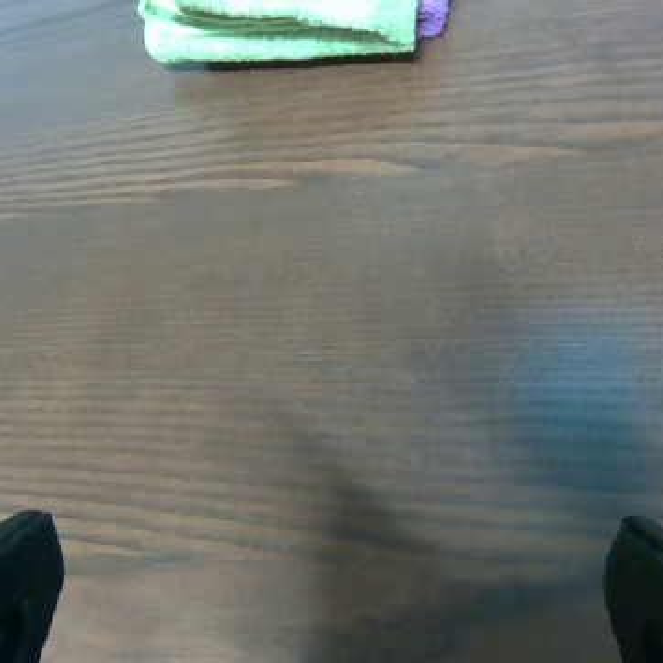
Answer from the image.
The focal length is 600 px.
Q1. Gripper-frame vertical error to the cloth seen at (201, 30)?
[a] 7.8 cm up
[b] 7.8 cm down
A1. a

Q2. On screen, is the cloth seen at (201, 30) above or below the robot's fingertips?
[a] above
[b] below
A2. a

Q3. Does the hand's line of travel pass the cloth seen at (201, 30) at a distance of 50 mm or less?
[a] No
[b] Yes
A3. a

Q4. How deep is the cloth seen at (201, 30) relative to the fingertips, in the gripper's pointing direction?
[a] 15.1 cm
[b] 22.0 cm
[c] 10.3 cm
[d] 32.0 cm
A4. d

